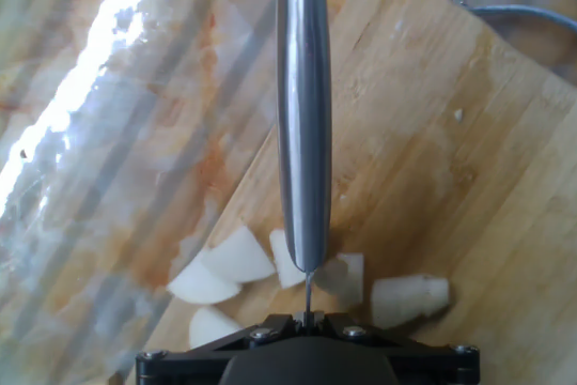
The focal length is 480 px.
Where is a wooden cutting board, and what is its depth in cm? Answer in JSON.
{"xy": [498, 199], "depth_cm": 28.0}
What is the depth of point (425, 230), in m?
0.287
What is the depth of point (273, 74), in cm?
30.0
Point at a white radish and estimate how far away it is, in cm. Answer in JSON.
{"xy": [236, 260], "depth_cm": 28.6}
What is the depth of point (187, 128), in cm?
31.2
